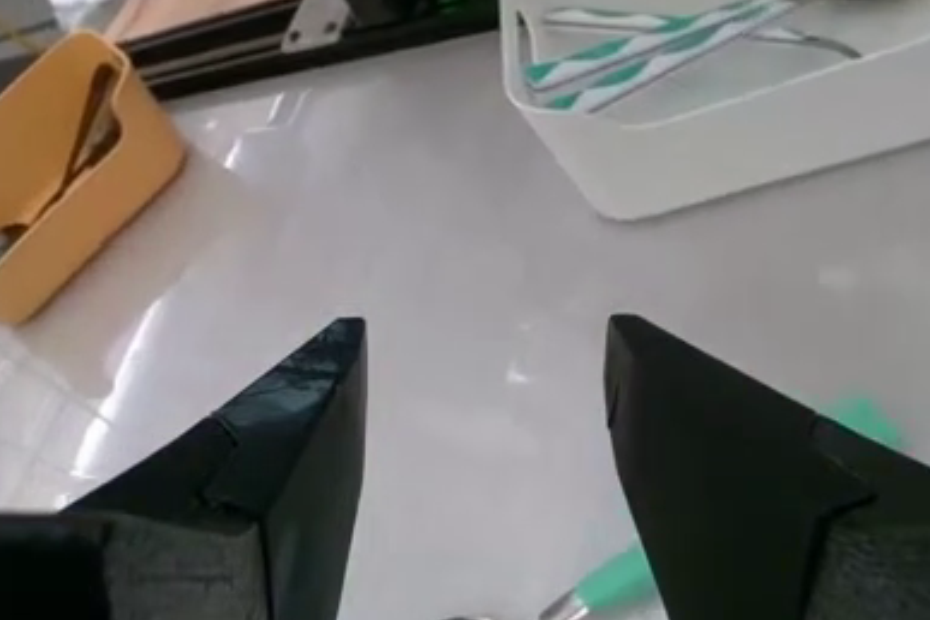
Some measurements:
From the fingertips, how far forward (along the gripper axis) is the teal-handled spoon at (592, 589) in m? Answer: 0.105
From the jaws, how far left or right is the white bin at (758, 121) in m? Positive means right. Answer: +0.121
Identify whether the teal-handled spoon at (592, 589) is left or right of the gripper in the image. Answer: right
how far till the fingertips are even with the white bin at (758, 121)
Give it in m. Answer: 0.187
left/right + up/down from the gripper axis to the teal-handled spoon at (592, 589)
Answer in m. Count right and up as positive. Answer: +0.053, -0.148
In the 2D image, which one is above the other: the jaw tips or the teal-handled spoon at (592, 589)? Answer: the jaw tips
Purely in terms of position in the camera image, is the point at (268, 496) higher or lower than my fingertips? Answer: lower
